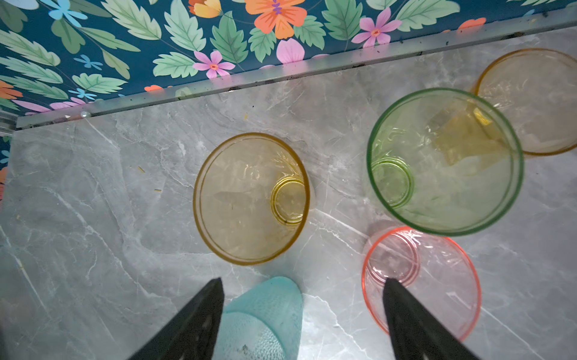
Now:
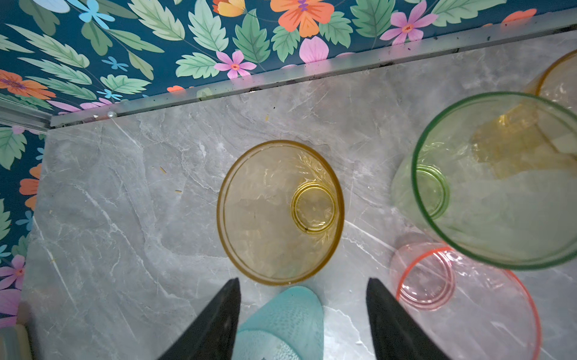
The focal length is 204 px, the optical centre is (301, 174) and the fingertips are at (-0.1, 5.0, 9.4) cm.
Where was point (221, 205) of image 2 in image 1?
[197, 196]
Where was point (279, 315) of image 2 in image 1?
[257, 298]
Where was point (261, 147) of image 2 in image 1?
[234, 139]
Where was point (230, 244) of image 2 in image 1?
[208, 235]
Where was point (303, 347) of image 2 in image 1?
[279, 325]
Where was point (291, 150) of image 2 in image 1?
[264, 142]
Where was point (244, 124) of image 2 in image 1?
[224, 122]
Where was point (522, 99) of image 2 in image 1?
[455, 94]
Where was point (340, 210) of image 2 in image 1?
[307, 198]
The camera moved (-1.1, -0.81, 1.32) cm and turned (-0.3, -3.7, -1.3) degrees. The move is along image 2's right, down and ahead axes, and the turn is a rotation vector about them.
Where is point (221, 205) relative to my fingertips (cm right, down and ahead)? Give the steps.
Same point in image 1: (197, 196)
Lens distortion: small, but non-square pixels can throw off triangulation
Estimated depth ≈ 13.5 cm
Right of the camera ≈ -5.3 cm
Down from the camera ≈ 1.9 cm
From the fingertips = (right, down, depth) − fingertips = (-5.3, 1.9, 13.5) − (-0.1, 5.0, 9.4) = (-5.2, -3.1, 4.1) cm
Between the fingers? no
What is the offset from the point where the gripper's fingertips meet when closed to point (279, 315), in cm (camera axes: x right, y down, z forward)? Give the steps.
Same point in image 1: (257, 298)
Lens distortion: small
Without the rotation = (257, 298) rotated by (0.3, 3.7, 1.3) degrees = (268, 294)
Disparity in y = 294 − 315 = -21 px
Pixels from centre = 294 − 174 = 120 px
Depth = (focal length × move down − pixels from centre × move ahead) / disparity = (204 × (-0.81) − 120 × 1.32) / (-21) = (-165.24 − 158.4) / (-21) = -323.64 / (-21) = 15.4 cm
Right of the camera ≈ -1.7 cm
Down from the camera ≈ 10.0 cm
From the fingertips = (right, down, depth) − fingertips = (-1.7, 10.0, 15.4) − (-0.1, 5.0, 9.4) = (-1.6, 5.0, 6.0) cm
Between the fingers? no
